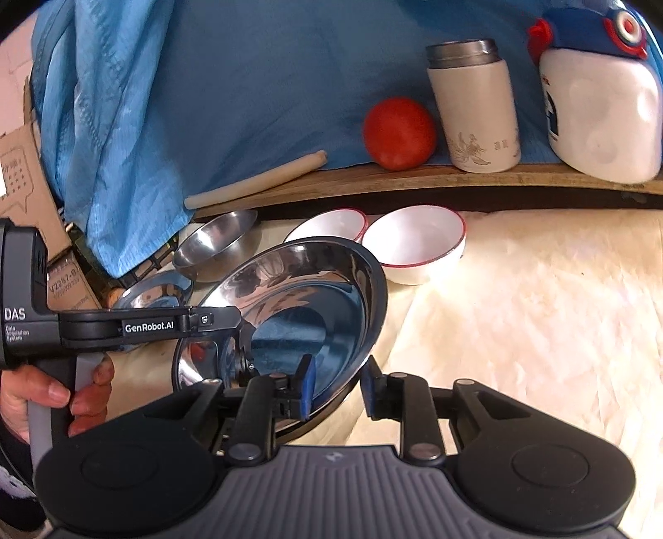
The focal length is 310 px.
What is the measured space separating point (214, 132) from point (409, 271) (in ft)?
1.090

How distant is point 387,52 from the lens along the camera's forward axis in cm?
21.4

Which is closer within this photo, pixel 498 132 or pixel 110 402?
pixel 498 132

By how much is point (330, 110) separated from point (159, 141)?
0.251m

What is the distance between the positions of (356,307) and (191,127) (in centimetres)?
36.6

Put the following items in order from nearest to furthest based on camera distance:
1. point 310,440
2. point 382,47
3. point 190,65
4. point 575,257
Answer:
1. point 310,440
2. point 575,257
3. point 382,47
4. point 190,65

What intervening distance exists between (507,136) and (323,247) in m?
0.168

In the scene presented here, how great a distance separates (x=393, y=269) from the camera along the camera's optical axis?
0.219 metres

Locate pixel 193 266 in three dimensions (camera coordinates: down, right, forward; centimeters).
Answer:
(-2.0, -15.9, 31.9)

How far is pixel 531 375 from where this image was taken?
14.8cm

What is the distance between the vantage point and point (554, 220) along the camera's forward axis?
0.212 m

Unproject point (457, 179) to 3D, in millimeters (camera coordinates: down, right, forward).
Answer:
(-89, 103, 233)

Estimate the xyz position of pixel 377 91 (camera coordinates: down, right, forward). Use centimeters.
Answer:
(-18.9, 4.1, 25.4)

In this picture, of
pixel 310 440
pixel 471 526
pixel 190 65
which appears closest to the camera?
pixel 471 526

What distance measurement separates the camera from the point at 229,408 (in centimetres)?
8.4

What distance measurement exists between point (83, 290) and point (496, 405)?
0.492 m

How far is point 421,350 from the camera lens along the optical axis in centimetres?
19.4

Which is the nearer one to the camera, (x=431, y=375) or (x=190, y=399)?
(x=190, y=399)

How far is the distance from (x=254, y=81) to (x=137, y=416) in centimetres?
37.5

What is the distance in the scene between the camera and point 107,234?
33.6 cm

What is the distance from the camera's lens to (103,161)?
28.5 centimetres

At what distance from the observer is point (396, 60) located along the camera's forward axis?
8.54 inches

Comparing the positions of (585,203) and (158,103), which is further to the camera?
(158,103)
